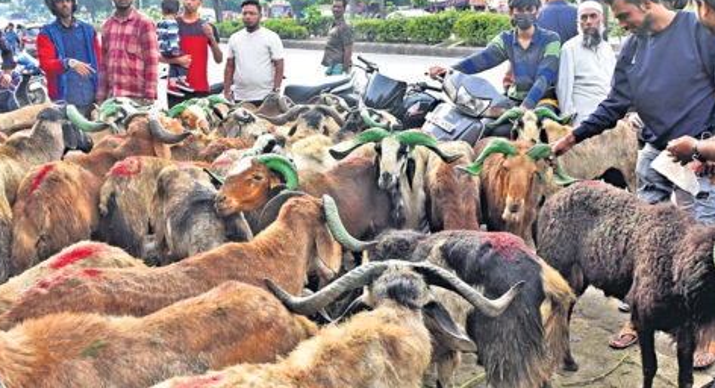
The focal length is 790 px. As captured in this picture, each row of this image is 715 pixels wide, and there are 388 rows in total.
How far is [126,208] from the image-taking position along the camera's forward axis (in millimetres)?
6523

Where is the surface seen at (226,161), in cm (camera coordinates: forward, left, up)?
(707, 115, 28)

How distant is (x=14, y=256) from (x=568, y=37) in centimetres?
636

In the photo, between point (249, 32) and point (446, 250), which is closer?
point (446, 250)

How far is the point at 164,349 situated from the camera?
3.52 meters

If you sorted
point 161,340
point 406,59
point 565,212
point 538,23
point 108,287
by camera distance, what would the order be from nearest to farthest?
point 161,340
point 108,287
point 565,212
point 538,23
point 406,59

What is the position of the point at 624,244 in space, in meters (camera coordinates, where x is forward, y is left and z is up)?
(4.78, -1.65, -0.31)

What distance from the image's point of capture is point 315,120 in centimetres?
893

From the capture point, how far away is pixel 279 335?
3.84m

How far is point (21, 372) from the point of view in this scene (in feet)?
10.7

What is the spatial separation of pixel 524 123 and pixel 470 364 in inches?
115

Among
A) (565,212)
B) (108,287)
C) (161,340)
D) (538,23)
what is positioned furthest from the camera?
(538,23)

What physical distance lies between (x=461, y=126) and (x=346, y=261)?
8.25 feet

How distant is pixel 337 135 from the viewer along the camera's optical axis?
8.47 meters

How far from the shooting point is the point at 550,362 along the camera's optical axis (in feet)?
13.2

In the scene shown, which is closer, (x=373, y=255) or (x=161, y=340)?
(x=161, y=340)

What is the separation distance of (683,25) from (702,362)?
230 centimetres

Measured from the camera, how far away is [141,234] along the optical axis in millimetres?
6619

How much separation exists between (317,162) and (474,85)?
2250mm

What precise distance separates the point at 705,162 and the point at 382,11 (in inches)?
1813

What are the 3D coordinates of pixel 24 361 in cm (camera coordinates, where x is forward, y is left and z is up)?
(330, 135, -68)

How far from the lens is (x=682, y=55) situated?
5046 millimetres
